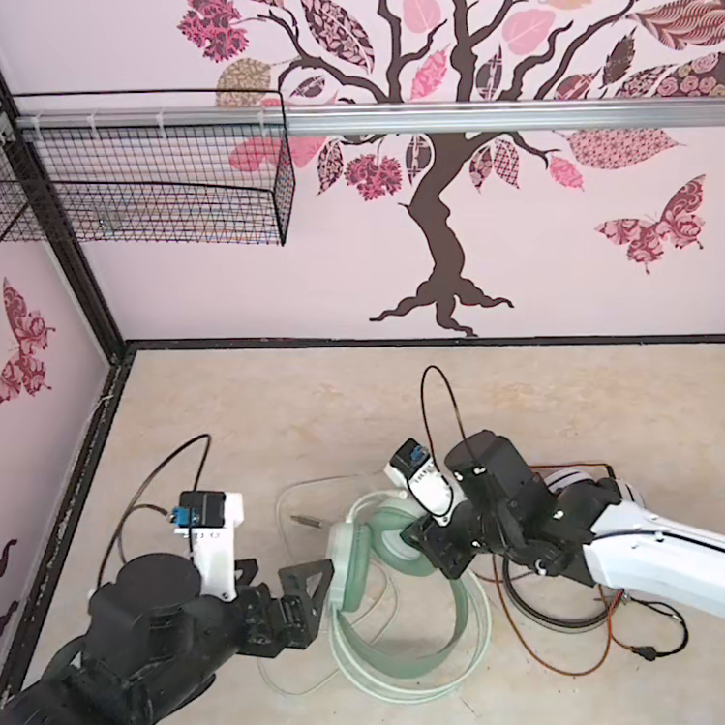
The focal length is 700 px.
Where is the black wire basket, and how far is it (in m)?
(137, 166), 0.958 m
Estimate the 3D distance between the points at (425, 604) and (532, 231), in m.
0.603
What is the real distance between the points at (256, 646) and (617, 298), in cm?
88.0
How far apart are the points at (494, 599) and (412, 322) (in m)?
0.519
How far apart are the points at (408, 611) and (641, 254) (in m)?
0.693
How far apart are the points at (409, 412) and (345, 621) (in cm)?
43.6
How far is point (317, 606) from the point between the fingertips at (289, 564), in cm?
7.5
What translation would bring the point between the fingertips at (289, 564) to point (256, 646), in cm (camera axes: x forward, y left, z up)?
-9.5, 1.0, -4.7
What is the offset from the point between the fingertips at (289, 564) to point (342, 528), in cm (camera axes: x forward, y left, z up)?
11.0, -3.9, 1.7
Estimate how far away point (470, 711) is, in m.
0.847
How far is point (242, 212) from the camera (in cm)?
85.9
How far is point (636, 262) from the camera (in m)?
1.179
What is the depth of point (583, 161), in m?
1.032
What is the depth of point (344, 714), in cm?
84.5
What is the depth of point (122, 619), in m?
0.458
